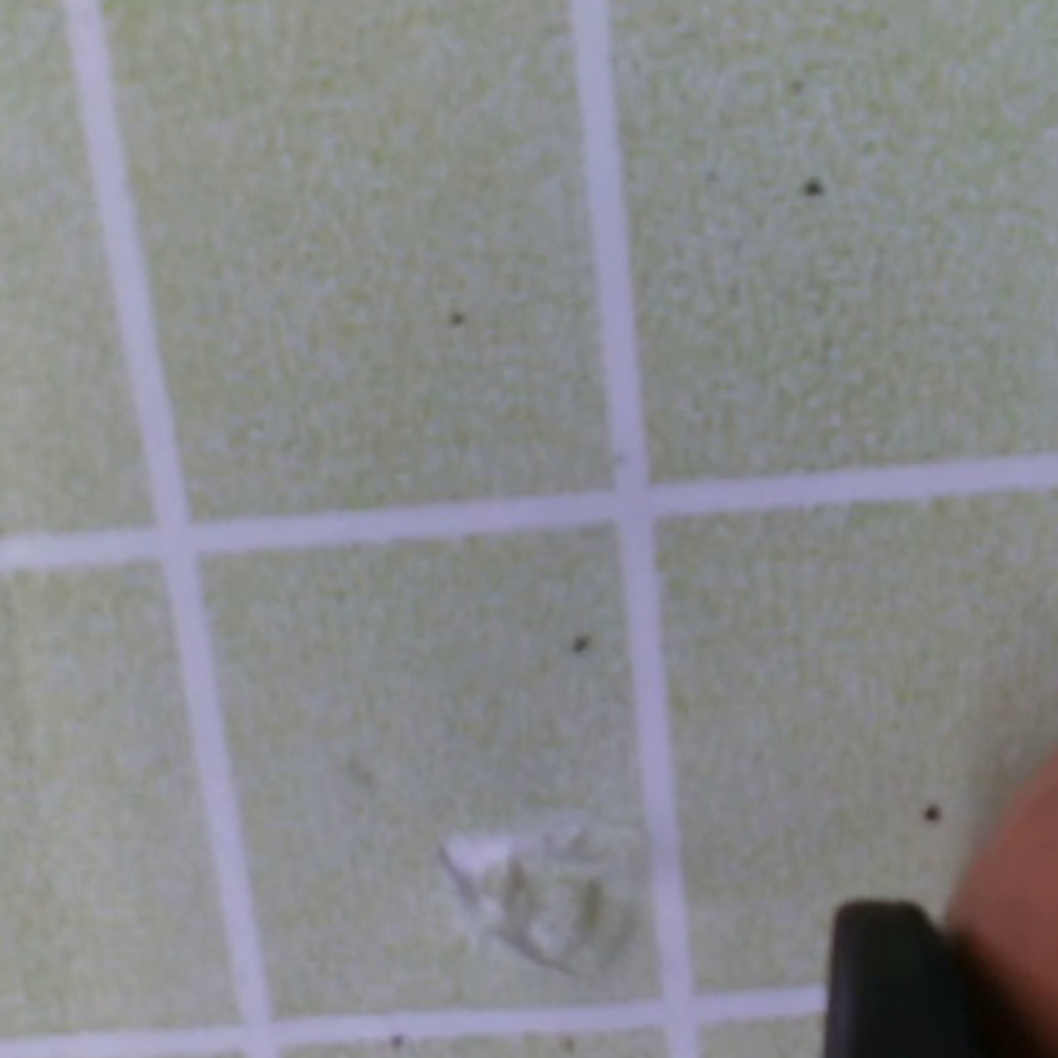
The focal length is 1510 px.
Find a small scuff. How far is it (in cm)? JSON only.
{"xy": [540, 887], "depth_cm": 14.2}
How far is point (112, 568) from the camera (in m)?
0.136
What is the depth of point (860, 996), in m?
0.099
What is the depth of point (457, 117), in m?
0.125
